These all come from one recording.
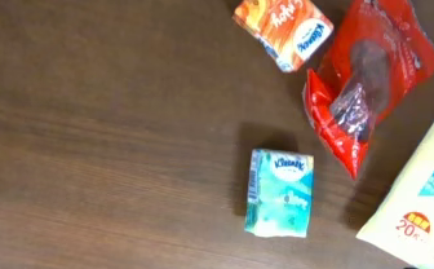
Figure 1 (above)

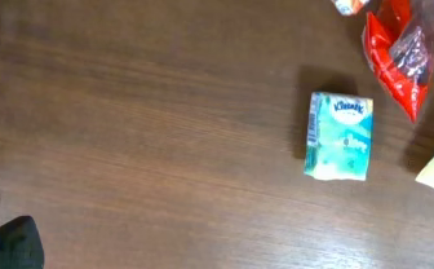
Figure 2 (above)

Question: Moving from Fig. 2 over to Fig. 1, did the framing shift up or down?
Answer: up

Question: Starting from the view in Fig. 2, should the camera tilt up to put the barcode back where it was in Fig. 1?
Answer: yes

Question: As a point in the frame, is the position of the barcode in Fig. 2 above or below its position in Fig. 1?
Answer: above

